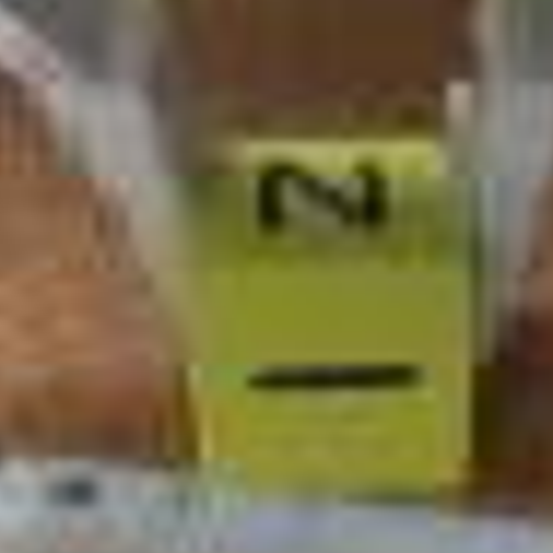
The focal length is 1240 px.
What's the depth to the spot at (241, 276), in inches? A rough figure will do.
6 inches
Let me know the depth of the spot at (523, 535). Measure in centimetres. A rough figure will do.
16 centimetres
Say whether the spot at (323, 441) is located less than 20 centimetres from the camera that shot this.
yes
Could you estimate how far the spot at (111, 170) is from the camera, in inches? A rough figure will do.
6 inches
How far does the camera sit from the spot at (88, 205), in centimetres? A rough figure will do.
23 centimetres
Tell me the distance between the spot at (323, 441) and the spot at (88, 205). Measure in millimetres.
81 millimetres
